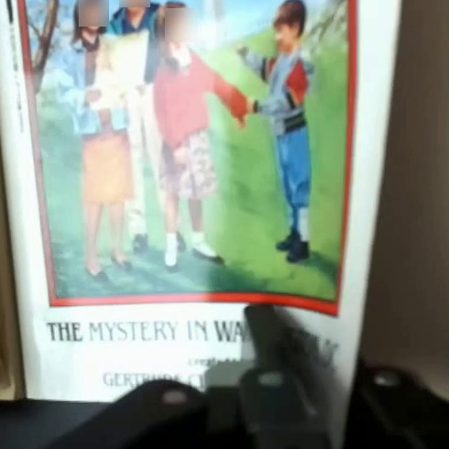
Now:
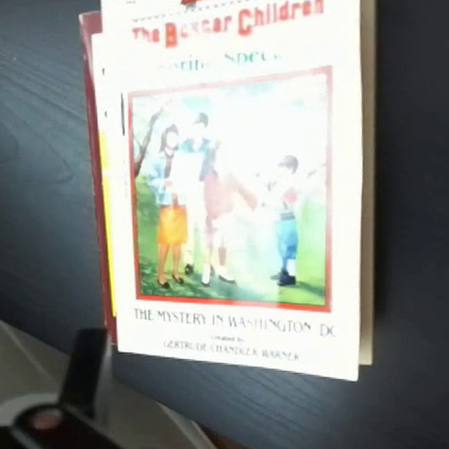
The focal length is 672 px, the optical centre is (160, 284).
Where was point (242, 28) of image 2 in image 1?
out of view
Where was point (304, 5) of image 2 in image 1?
out of view
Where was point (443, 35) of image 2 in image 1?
out of view
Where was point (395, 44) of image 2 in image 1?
out of view
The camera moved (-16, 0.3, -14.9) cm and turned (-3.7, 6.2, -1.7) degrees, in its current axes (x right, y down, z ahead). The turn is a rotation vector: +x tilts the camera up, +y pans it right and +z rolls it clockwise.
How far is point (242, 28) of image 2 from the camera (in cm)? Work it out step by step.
Same point in image 1: out of view, so can't triangulate
Depth by eye ≈ 34.8 cm
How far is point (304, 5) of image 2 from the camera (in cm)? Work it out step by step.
Same point in image 1: out of view, so can't triangulate
Depth by eye ≈ 33.7 cm
